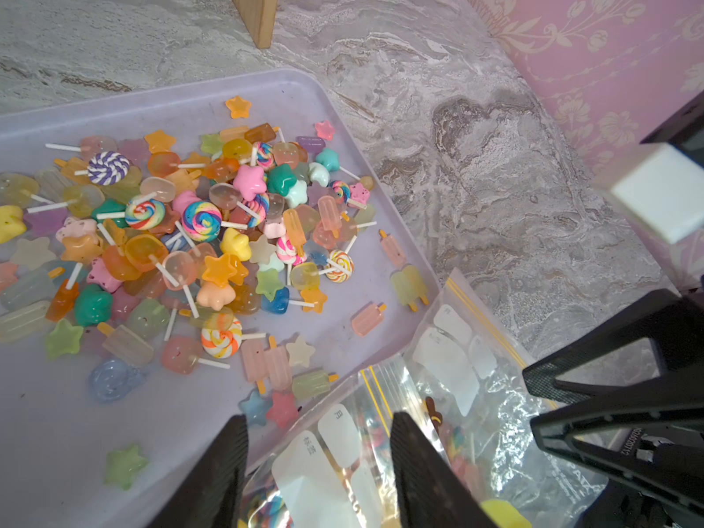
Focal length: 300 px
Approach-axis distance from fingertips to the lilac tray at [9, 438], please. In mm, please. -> 39 mm
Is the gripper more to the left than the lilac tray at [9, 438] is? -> no
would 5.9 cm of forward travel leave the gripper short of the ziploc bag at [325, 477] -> no
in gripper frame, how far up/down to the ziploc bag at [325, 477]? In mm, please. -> 74 mm down
